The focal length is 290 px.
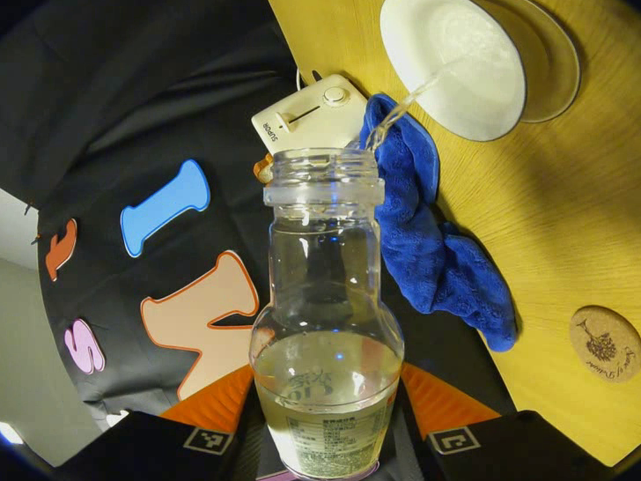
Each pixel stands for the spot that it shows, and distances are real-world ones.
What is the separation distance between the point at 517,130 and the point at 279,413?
0.226 m

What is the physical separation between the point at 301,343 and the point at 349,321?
18 millimetres

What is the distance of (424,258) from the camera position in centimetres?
31.5

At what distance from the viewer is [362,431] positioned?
8.4 centimetres

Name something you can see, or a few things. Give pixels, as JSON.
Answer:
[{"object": "clear water bottle", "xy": [327, 292]}, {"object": "white teacup", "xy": [452, 61]}, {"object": "round cork coaster", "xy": [605, 343]}, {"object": "wooden table", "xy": [630, 186]}]

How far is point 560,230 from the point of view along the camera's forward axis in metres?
0.152

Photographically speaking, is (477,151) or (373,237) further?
(477,151)

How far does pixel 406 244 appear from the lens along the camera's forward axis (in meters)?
0.317

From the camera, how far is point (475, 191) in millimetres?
254

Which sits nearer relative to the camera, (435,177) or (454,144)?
(454,144)

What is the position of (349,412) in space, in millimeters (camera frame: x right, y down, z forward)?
(9, 68, 80)

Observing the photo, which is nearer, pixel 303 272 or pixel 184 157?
pixel 303 272

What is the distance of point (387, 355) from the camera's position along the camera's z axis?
0.090m

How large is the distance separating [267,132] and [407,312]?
1.310 feet

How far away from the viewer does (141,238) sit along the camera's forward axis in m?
0.569

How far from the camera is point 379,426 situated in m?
0.090

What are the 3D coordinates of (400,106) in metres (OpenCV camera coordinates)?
(0.082, -0.160, 0.256)

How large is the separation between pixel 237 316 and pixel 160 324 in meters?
0.190
